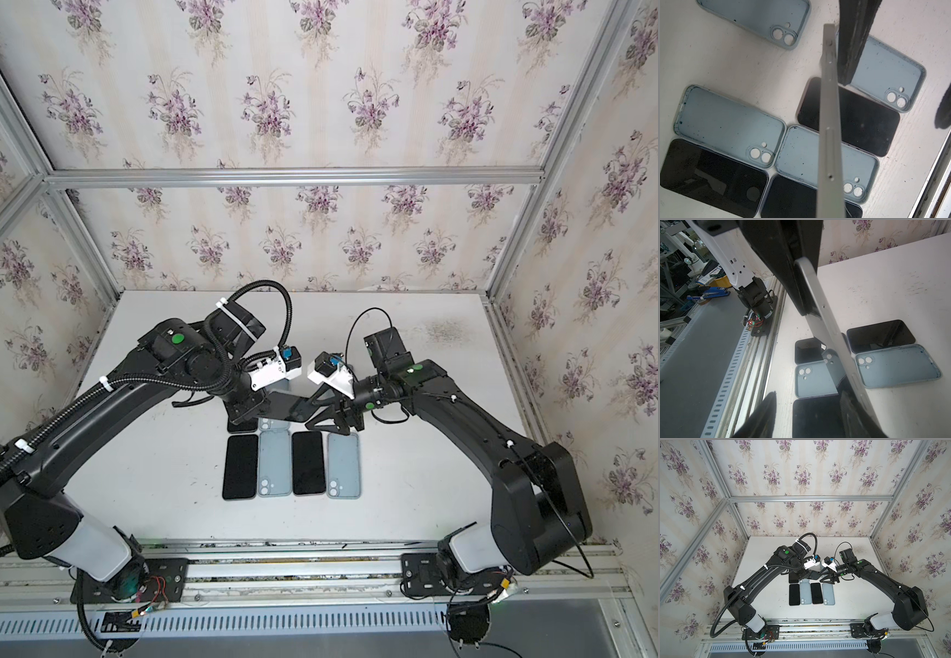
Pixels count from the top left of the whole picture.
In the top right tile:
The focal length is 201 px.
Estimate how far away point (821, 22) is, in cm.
29.8
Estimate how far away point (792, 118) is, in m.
0.303
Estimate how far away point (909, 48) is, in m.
0.309
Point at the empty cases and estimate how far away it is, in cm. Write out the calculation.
Pixel: (730, 122)
Edges: (679, 107), (779, 146)
Size in the image = √((779 - 679)² + (146 - 107)²) = 107 px
Physical size ≈ 15.1 cm
Distance = focal length × physical size / size in the image = 201 × 15.1 / 107 = 28.4 cm
